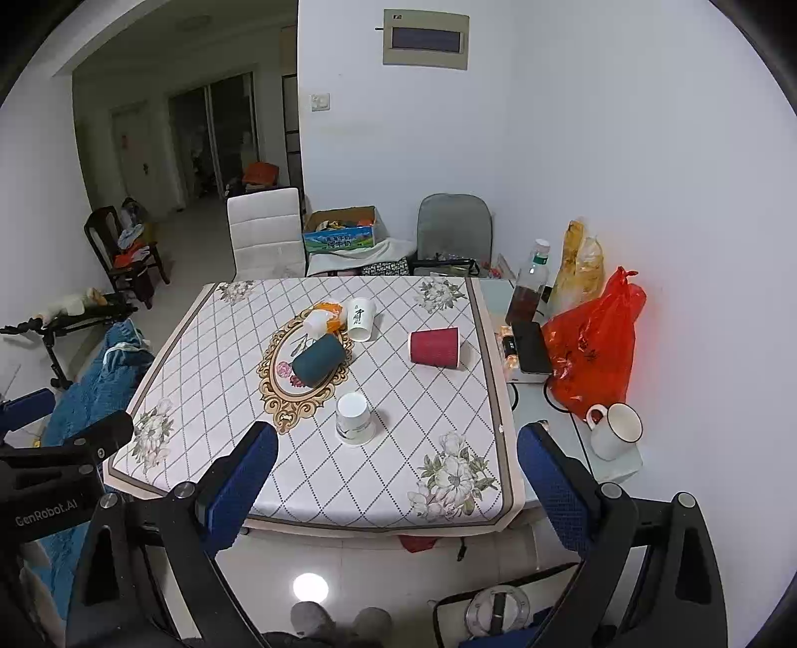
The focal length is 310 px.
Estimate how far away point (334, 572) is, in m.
0.856
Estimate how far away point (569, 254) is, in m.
0.650
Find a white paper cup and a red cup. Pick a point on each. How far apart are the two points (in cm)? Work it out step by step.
White paper cup: pixel (361, 309), depth ≈ 70.7 cm
Red cup: pixel (436, 347), depth ≈ 61.7 cm
Offset across the image ≈ 18.3 cm
Depth offset = 70.7 − 61.7 = 9.0 cm
Distance = √(offset across the image² + depth offset²) = √(18.3² + 9.0²) = 20.4 cm
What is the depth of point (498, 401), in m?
0.589
